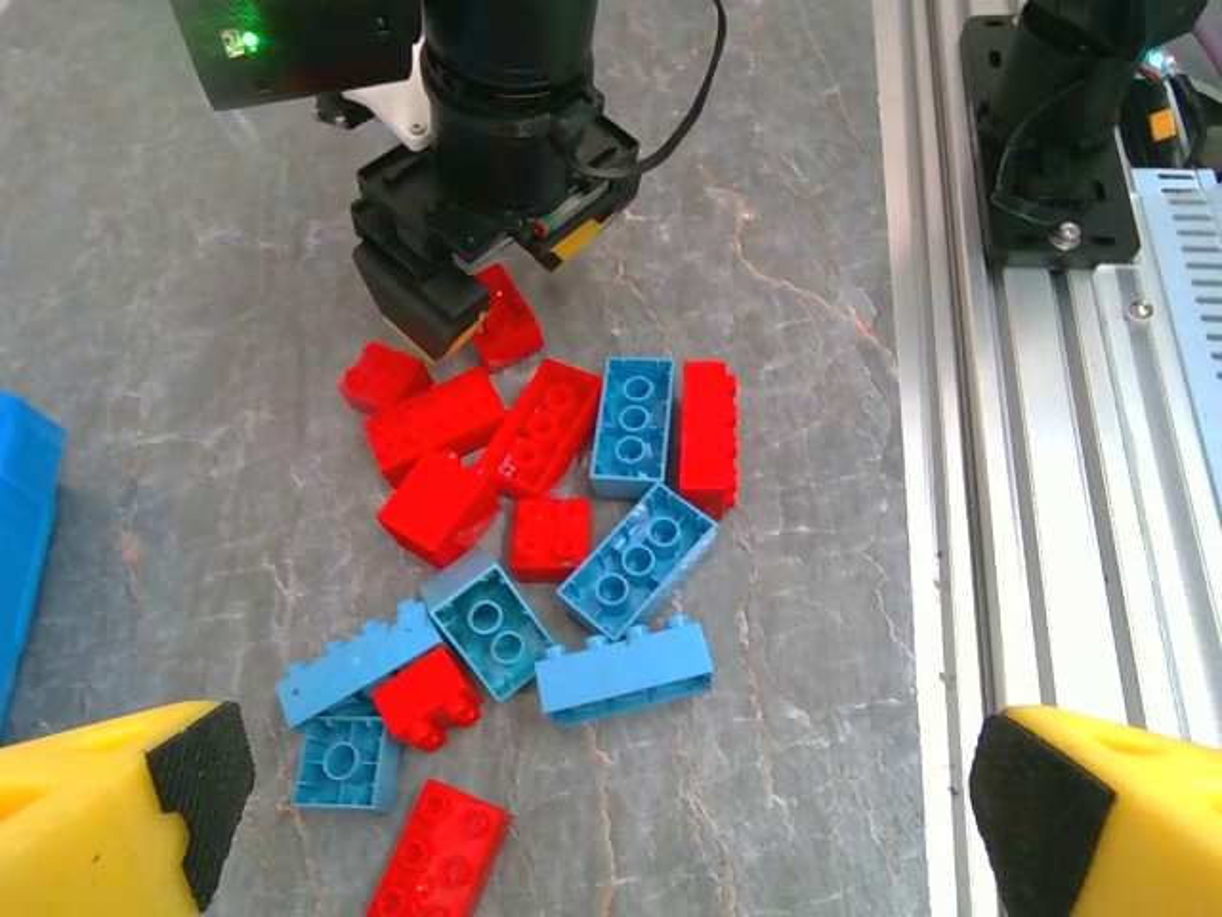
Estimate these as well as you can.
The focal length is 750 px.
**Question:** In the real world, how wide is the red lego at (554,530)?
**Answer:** about 0.033m

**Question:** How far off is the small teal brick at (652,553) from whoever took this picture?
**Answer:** about 0.304m

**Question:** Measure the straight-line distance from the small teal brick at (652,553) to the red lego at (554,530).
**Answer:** about 0.043m

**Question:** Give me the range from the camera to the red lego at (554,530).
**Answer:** about 0.318m

